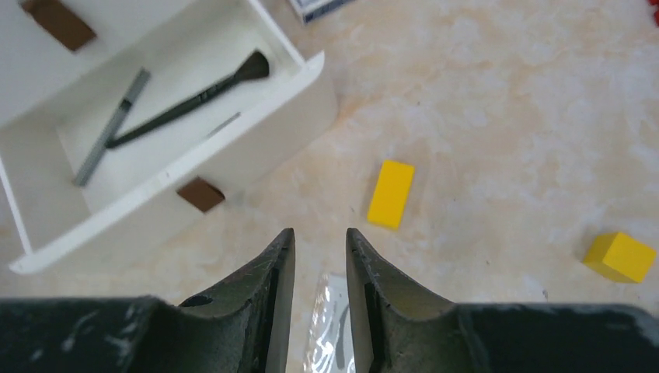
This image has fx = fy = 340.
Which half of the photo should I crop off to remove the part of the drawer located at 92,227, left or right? Left.
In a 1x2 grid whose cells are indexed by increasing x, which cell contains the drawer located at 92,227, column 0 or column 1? Column 0.
